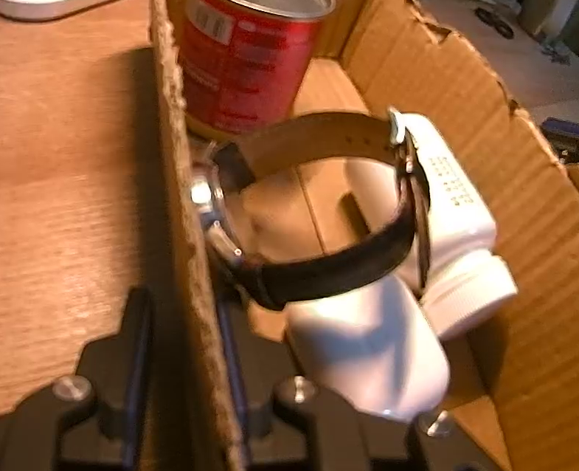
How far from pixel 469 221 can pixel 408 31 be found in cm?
11.0

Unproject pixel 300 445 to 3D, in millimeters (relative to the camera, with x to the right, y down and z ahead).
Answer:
(4, 36, 73)

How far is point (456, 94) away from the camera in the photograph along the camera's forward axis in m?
0.180

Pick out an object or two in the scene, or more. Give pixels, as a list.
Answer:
- cardboard box (574, 305)

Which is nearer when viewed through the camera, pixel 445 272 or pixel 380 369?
pixel 380 369

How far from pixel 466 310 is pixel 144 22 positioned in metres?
0.214

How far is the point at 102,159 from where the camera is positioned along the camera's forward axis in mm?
157

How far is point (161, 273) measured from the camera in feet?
0.466

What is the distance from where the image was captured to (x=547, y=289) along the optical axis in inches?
5.57

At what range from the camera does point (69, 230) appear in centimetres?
13.6

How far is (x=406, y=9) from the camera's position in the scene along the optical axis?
20.1 cm

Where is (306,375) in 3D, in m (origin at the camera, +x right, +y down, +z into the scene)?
(0.006, 0.039, 0.124)

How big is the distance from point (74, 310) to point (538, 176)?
162 millimetres

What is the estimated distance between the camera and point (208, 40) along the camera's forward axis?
14.6 centimetres

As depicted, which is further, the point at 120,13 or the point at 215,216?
the point at 120,13

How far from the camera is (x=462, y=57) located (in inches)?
6.90

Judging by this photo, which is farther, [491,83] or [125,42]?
[125,42]

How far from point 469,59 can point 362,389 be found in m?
0.137
